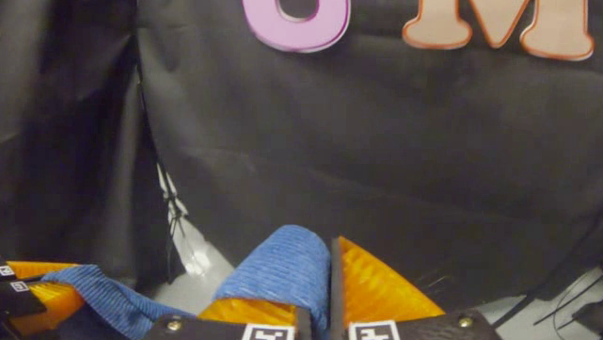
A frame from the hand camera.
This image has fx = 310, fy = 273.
Question: Does the gap between the lens and the spot at pixel [327, 187] exceed 300mm? (yes/no)
Answer: Yes.

Question: Give me the difference in range between the spot at pixel [261, 109] and the spot at pixel [309, 339], the first being farther.
Answer: 536mm more distance.

Question: Tell which is farther away: the spot at pixel [270, 42] or the spot at pixel [322, 218].
Answer: The more distant is the spot at pixel [322, 218].

Question: Give the depth of the spot at pixel [440, 44] relative to the camera.
Answer: Approximately 400mm.

Question: Report the depth value at the spot at pixel [209, 67].
Answer: Roughly 620mm.

